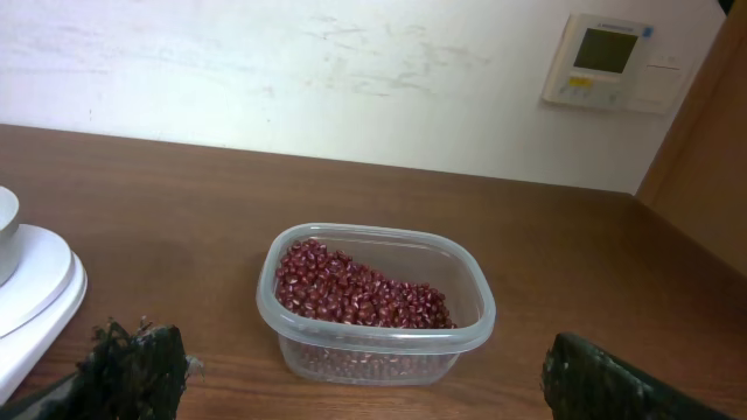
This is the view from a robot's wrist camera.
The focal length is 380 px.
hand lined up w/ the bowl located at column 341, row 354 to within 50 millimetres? No.
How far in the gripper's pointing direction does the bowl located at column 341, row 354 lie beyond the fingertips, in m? 0.114 metres.
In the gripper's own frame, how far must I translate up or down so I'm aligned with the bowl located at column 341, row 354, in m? Down: 0.118 metres.
